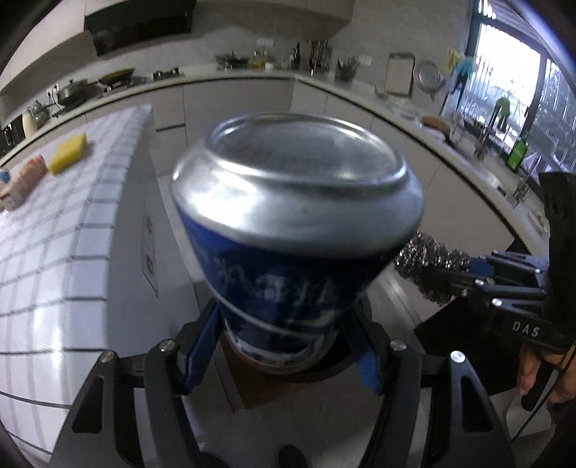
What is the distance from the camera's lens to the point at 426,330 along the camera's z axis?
89.7cm

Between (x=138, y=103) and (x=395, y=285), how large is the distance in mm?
2017

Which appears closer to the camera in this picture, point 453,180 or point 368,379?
point 368,379

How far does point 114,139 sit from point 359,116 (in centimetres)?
113.2

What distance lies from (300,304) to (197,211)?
0.038 meters

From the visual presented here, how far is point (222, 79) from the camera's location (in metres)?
1.178

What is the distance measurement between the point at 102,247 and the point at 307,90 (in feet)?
5.332

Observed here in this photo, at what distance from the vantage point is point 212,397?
2.363ft

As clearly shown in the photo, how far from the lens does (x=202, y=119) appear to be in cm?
136.2

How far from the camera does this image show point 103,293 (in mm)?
116

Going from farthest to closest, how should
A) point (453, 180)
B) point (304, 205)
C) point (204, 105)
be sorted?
point (204, 105), point (453, 180), point (304, 205)

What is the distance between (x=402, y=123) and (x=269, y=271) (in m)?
1.049

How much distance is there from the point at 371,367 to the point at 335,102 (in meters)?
1.412

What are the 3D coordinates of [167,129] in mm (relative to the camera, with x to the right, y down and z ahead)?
(-838, -861, 1307)

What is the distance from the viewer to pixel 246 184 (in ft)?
0.162

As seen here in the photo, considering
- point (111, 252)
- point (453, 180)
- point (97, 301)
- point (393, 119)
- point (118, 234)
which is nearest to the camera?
point (97, 301)

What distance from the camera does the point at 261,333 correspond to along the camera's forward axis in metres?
0.079

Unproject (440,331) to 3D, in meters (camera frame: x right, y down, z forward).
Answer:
(0.775, 0.417, 0.811)

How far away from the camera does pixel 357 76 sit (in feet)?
4.546

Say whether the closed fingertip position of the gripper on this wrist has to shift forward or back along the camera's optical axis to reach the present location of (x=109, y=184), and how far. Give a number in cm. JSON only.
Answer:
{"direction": "forward", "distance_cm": 5.8}

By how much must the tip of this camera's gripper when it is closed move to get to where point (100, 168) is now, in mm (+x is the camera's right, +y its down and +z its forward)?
(-243, -139, 77)

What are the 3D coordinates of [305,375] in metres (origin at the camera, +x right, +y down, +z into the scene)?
(0.035, 0.183, 0.273)

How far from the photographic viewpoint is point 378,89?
1119 millimetres

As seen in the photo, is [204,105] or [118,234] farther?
[204,105]

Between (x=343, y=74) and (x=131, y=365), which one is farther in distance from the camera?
(x=343, y=74)

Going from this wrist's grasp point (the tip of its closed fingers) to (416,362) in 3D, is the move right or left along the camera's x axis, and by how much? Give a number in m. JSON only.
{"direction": "right", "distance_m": 0.049}

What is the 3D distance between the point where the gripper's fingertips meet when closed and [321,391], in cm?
90.2
